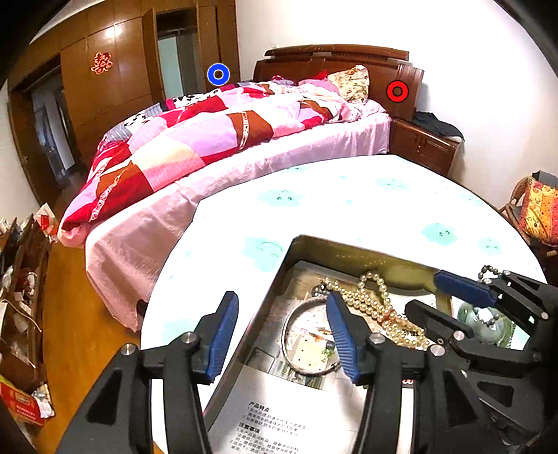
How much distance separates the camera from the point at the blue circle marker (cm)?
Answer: 237.2
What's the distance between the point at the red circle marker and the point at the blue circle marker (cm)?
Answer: 256.3
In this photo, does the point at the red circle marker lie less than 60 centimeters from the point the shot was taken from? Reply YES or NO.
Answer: NO.
